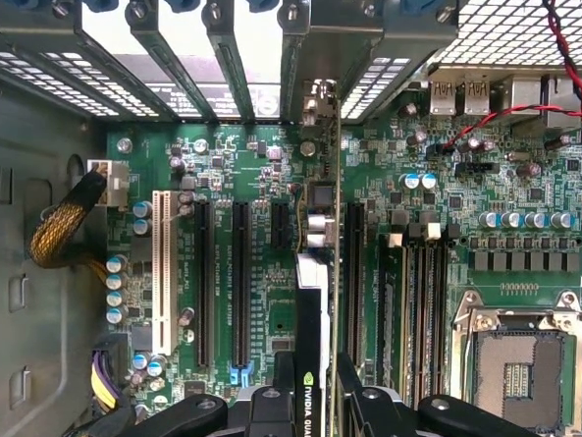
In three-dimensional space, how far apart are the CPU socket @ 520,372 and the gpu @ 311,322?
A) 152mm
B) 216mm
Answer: A)
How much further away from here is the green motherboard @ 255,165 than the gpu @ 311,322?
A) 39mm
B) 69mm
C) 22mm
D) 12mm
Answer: B)
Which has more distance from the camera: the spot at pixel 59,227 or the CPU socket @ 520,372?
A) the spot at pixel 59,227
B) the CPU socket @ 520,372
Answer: B)
